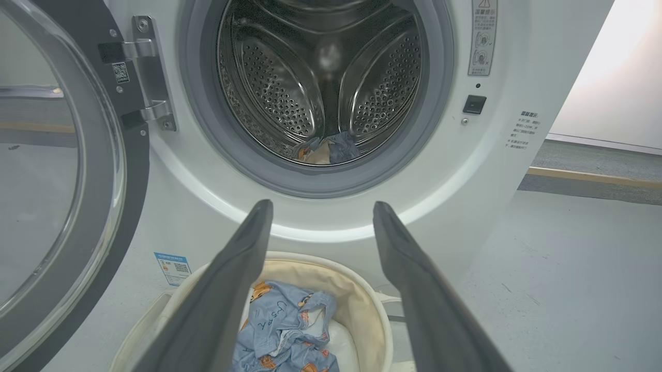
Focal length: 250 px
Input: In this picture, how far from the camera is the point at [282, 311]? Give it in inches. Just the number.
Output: 16.2
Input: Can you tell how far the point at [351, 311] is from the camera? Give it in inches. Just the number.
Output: 16.5
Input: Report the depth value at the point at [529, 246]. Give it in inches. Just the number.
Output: 31.4
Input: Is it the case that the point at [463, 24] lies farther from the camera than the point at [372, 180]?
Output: no
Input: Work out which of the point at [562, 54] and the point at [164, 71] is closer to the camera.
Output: point at [562, 54]
